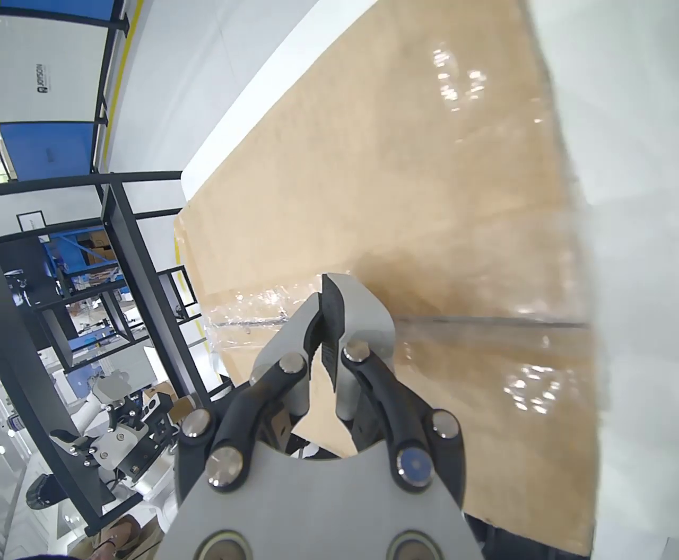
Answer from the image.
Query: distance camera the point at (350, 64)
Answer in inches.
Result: approximately 4.0 in
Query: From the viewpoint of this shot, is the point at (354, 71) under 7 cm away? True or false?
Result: false
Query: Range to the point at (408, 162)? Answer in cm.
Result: approximately 9.9 cm
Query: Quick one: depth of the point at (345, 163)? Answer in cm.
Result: approximately 11.9 cm
